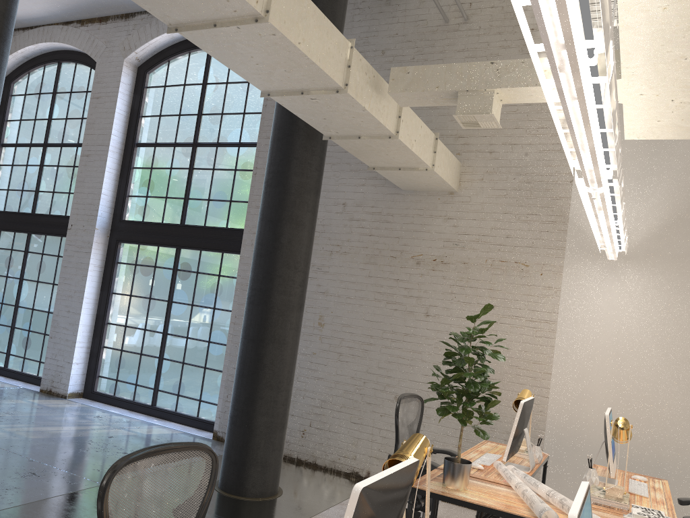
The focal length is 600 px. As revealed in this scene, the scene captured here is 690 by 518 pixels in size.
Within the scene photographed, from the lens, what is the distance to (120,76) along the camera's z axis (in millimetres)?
8370

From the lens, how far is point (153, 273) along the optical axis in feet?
26.5

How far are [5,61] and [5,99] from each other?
328 inches

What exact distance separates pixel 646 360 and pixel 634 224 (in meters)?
1.19

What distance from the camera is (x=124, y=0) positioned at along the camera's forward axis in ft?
26.5

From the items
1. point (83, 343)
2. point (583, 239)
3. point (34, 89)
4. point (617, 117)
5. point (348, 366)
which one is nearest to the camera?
point (617, 117)

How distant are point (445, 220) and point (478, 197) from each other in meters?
0.39

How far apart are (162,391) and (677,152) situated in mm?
6387

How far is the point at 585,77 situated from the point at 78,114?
894 centimetres

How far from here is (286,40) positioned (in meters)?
3.09

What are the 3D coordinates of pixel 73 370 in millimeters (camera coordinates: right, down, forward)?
(-3672, 1385, 8090)

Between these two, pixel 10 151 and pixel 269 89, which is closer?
pixel 269 89

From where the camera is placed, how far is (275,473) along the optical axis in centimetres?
517

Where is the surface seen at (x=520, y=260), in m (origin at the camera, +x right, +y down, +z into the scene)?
(1.66, -0.07, 5.66)

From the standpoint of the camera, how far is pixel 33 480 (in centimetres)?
475

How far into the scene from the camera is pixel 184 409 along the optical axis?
7.55 metres

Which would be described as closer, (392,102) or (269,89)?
(269,89)

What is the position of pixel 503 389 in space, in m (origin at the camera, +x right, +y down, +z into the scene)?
(1.48, 1.13, 5.58)

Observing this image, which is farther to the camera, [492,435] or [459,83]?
[492,435]

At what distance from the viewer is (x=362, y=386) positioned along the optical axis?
6.19 meters

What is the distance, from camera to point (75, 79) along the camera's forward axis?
9.27 meters

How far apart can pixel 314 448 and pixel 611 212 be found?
4038 mm

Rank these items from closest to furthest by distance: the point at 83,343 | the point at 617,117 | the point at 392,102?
the point at 617,117 < the point at 392,102 < the point at 83,343
